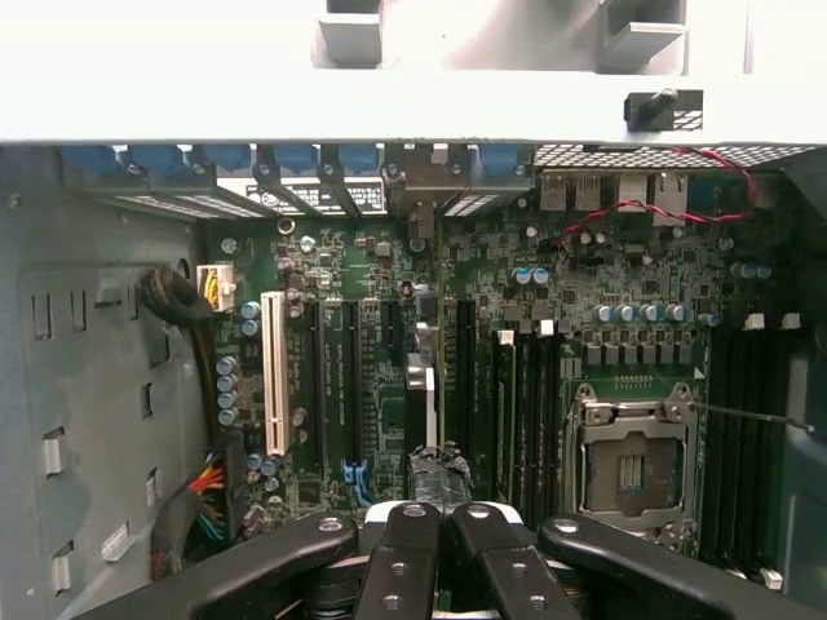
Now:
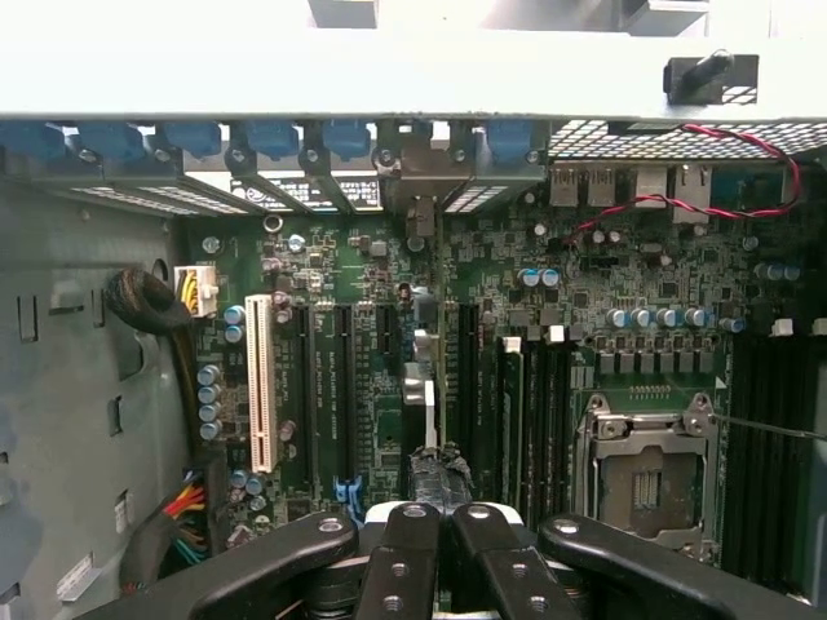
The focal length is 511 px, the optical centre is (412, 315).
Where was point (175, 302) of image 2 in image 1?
[198, 298]
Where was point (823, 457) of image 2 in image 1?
[794, 441]
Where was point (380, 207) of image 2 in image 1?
[384, 211]
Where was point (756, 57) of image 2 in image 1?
[701, 92]
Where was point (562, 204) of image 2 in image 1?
[551, 209]
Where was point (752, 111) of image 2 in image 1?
[698, 136]
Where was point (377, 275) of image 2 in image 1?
[382, 274]
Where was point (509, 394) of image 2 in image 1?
[503, 383]
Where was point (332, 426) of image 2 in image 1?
[340, 413]
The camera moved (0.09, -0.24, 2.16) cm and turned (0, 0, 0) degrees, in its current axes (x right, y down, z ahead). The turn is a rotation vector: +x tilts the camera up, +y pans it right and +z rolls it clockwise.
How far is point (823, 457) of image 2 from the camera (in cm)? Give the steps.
In image 1: (794, 441)
Lens distortion: small
Without the rotation = (794, 441) rotated by (0, 0, 0) degrees = (794, 441)
Disparity in x = 794 - 823 = -29 px
Pixels from centre = 794 - 412 = 382 px
Depth = (focal length * move right - pixels from centre * move ahead) / disparity = (511 * 0.09 - 382 * 2.16) / (-29) = (45.99 - 825.12) / (-29) = -779.13 / (-29) = 26.9 cm
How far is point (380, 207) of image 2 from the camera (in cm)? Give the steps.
In image 1: (384, 211)
Lens distortion: small
Without the rotation = (384, 211) rotated by (0, 0, 0) degrees = (384, 211)
Disparity in x = 384 - 380 = 4 px, too small to triangulate
Depth: about 24.3 cm
